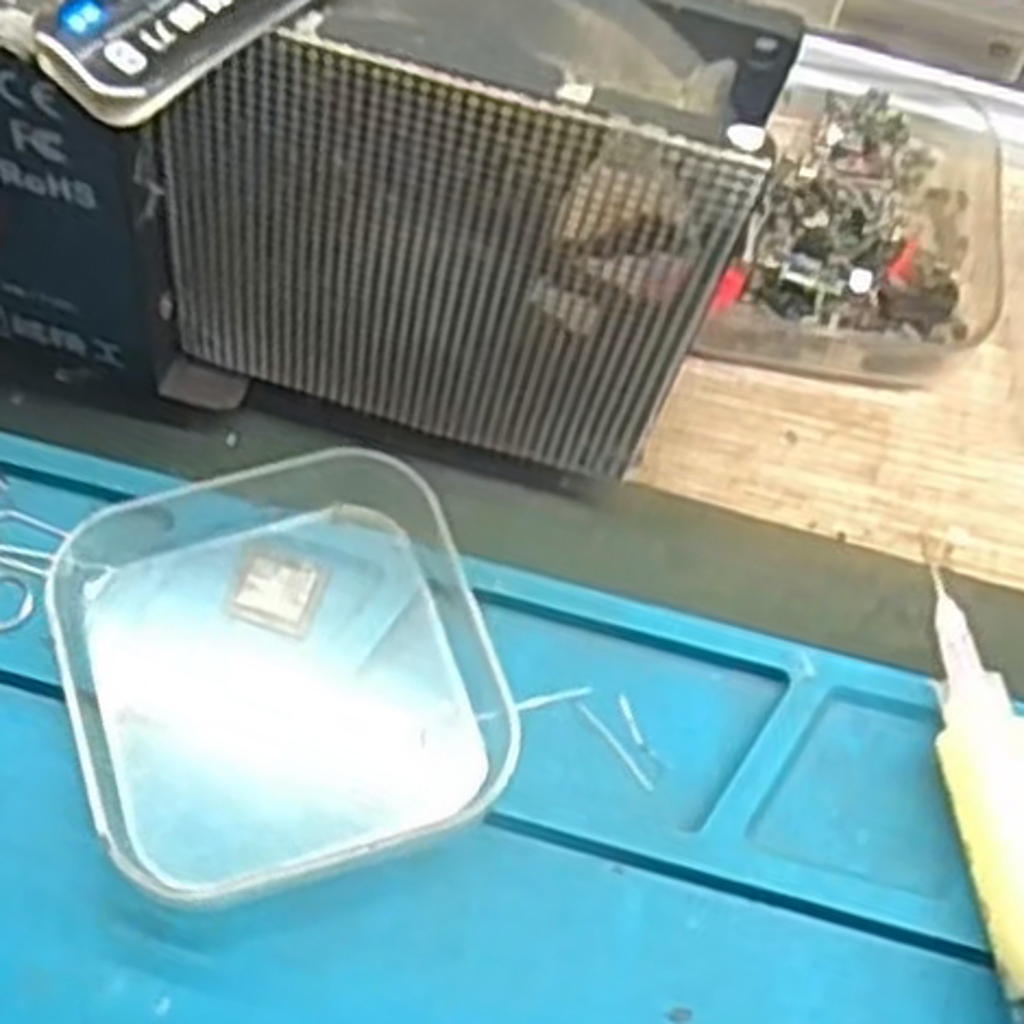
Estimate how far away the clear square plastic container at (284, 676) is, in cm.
22.9
